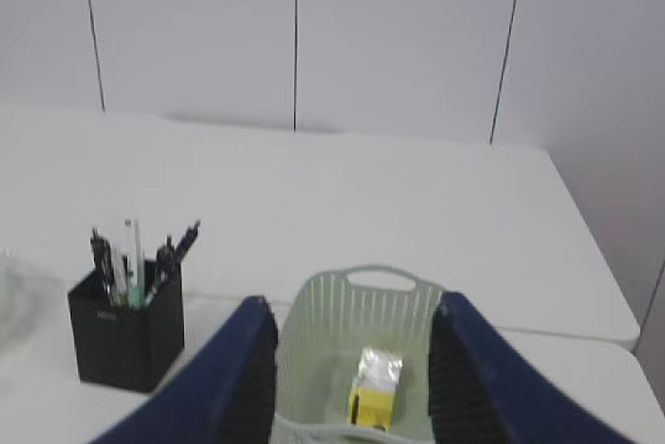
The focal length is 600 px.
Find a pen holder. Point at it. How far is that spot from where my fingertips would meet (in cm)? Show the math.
Where the fingertips would meet: pixel (349, 311), depth ≈ 12.1 cm
Pen holder: pixel (127, 346), depth ≈ 53.7 cm
Ahead = object depth - fingertip depth = 53.7 - 12.1 = 41.6 cm
Right of the fingertips ≈ -19.9 cm
Down from the fingertips ≈ 11.8 cm
Total distance = sqrt(ahead^2 + right^2 + down^2) = sqrt(41.6^2 + (-19.9)^2 + 11.8^2) = 47.6 cm
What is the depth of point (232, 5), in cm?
114.2
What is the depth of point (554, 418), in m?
0.08
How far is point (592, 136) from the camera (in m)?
1.17
